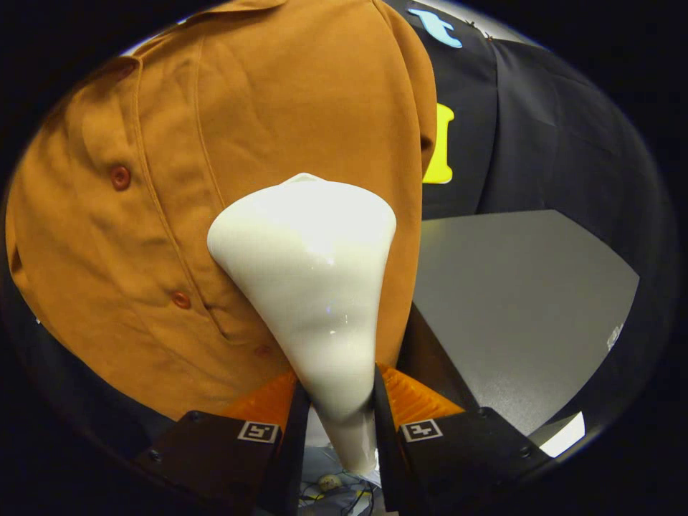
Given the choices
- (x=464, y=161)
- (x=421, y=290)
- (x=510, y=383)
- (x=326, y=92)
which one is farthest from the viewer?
(x=464, y=161)

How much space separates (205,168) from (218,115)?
0.111 feet

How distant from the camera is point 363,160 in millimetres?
121

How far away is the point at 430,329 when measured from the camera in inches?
6.99

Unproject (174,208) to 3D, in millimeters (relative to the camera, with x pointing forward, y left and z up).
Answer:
(98, 89, 31)

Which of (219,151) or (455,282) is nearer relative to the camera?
(219,151)

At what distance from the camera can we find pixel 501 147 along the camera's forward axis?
0.651 meters

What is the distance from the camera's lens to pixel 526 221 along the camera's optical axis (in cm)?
33.8

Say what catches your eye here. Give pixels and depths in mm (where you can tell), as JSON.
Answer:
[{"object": "white steamer", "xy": [307, 287]}, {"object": "orange shirt", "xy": [178, 179], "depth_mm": 92}, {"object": "grey table", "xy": [522, 301], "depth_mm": 196}]

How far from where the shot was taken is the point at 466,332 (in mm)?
172

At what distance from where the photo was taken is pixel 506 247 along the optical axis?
0.268 metres

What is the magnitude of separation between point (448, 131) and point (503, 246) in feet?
1.856

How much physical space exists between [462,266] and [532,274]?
110 millimetres

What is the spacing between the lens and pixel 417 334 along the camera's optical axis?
0.648ft

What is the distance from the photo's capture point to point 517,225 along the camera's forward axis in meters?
0.319

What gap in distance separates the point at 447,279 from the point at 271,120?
0.714 feet

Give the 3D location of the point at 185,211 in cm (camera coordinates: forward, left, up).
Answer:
(10.1, 8.2, 2.9)

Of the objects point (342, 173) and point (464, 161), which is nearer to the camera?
point (342, 173)
